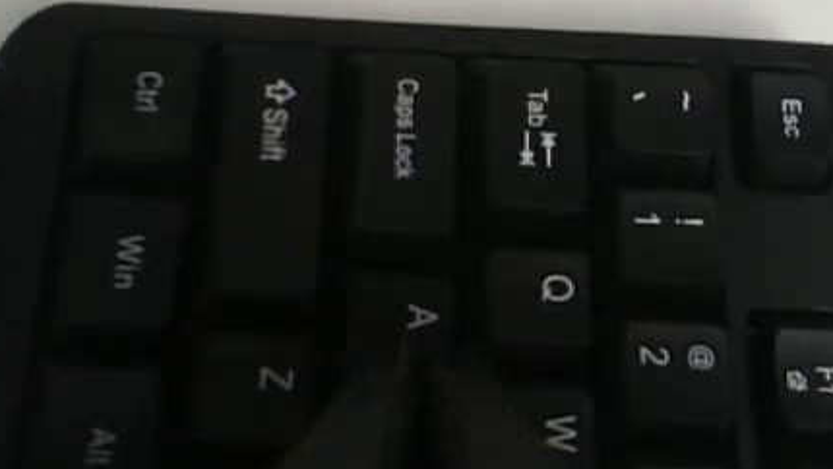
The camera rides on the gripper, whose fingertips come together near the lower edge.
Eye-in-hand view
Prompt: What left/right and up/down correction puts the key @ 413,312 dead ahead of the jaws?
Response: 1 mm to the left and 12 mm up, roughly.

